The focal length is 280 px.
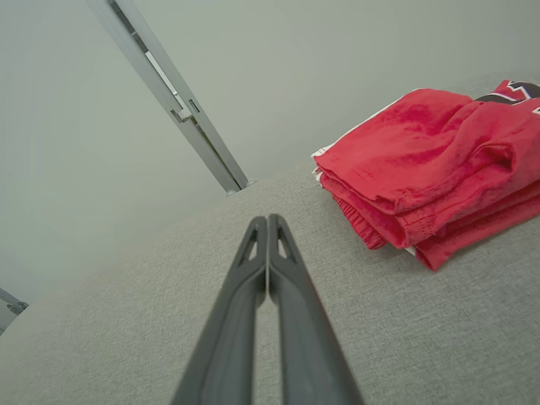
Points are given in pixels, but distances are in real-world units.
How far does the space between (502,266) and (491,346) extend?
5.5 centimetres

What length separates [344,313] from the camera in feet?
0.70

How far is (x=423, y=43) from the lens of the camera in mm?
619

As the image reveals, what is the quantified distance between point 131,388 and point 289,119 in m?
0.62

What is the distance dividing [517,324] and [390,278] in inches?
3.02

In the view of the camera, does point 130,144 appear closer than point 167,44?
No

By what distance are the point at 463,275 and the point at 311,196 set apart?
7.15 inches

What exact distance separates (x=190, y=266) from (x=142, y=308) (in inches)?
2.97

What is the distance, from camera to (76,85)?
62.9 centimetres

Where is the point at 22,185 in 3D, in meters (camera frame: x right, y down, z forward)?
(-0.722, -0.050, 0.765)

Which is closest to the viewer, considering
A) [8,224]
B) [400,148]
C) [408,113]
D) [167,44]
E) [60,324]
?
[400,148]

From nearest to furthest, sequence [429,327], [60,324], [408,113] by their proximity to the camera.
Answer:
[429,327], [408,113], [60,324]

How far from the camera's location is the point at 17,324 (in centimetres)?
52.9

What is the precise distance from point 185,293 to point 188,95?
1.669 feet

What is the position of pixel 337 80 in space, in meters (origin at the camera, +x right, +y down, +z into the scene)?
(0.158, -0.284, 0.656)

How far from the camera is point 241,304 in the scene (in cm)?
6.9

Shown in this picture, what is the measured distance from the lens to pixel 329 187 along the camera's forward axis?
25.6cm

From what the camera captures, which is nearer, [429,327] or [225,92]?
[429,327]

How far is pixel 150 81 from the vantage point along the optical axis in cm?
63.8

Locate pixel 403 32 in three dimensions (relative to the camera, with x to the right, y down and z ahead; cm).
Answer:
(29.1, -36.9, 60.8)

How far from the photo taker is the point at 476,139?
0.20 meters

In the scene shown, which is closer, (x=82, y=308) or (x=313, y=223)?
(x=313, y=223)

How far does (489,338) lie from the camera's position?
163 mm
